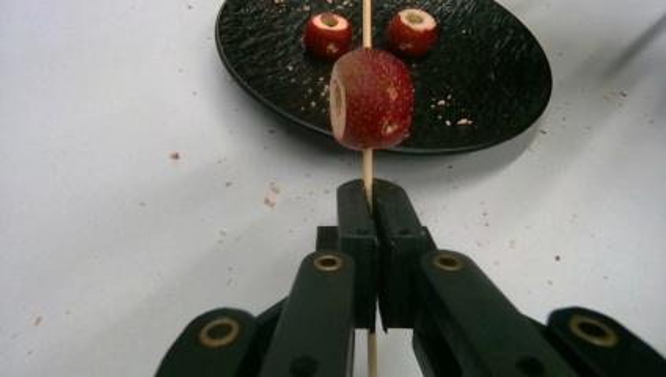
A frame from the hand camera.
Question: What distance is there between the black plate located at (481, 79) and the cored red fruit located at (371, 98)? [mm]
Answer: The distance separating the black plate located at (481, 79) and the cored red fruit located at (371, 98) is roughly 167 mm.

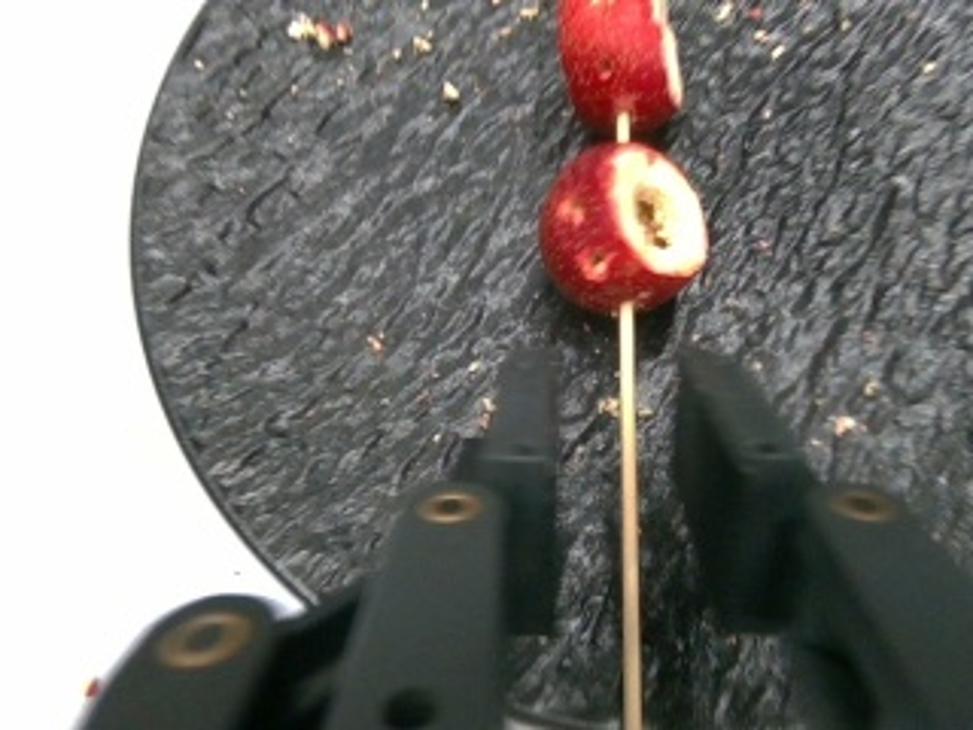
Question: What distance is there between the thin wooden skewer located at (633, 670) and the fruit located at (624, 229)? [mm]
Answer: The distance separating the thin wooden skewer located at (633, 670) and the fruit located at (624, 229) is roughly 67 mm.

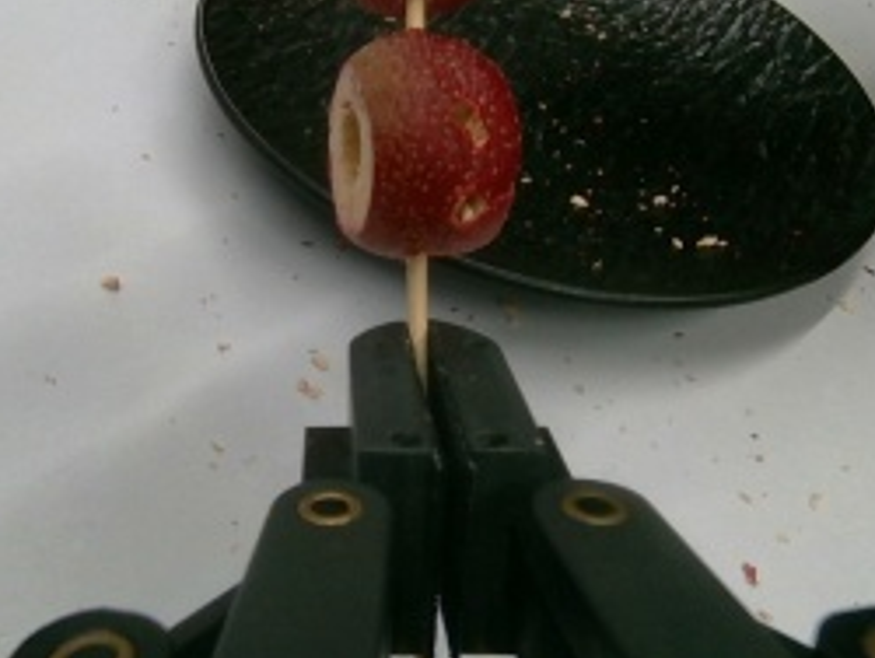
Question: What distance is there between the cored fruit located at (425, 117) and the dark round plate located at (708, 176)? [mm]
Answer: The distance separating the cored fruit located at (425, 117) and the dark round plate located at (708, 176) is roughly 172 mm.

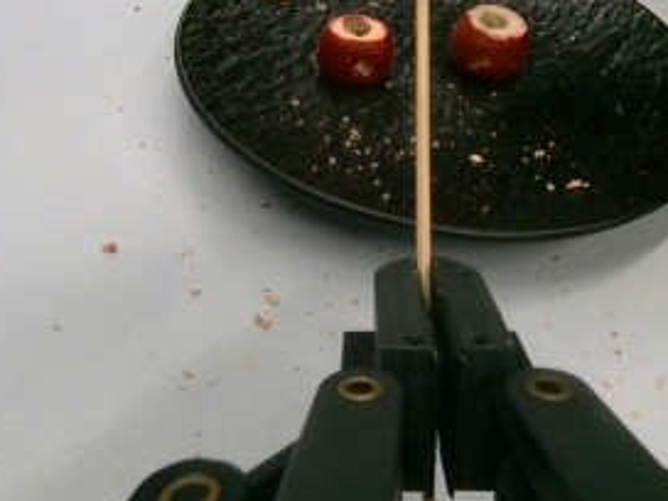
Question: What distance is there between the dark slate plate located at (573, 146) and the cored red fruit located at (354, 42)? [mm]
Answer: The distance separating the dark slate plate located at (573, 146) and the cored red fruit located at (354, 42) is roughly 89 mm.

